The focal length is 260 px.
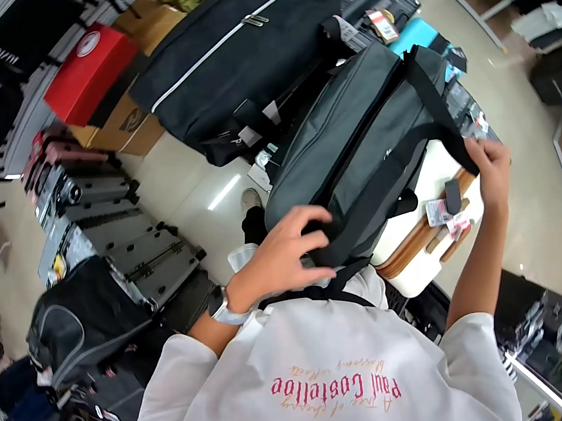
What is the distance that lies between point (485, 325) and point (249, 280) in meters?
0.36

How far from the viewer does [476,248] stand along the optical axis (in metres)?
0.32

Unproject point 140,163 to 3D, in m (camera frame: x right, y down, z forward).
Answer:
(-0.786, -0.264, 1.273)

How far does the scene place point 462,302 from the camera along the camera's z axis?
0.33 metres

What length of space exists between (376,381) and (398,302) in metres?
0.86

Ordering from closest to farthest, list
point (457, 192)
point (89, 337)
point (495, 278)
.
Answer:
point (495, 278), point (89, 337), point (457, 192)

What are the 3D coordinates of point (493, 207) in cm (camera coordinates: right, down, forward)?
(30.9, -0.7, 28.0)

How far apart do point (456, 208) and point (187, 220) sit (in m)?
1.25

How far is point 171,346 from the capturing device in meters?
0.31

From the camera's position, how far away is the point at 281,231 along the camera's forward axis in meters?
0.34

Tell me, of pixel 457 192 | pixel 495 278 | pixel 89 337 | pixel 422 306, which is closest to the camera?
pixel 495 278

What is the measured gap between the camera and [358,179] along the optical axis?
39.6cm

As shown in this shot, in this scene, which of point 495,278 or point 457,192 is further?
point 457,192

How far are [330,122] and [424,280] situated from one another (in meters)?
0.53

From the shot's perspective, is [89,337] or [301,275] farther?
[89,337]

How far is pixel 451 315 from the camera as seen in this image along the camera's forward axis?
1.136 feet

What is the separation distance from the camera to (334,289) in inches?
15.35

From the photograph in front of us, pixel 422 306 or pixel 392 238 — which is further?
pixel 422 306

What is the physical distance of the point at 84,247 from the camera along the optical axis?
69.3 cm

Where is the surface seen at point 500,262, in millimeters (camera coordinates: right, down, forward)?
(341, 79, 286)

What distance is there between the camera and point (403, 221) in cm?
65.6

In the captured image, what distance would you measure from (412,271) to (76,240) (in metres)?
1.09

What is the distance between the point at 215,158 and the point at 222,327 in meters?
0.41
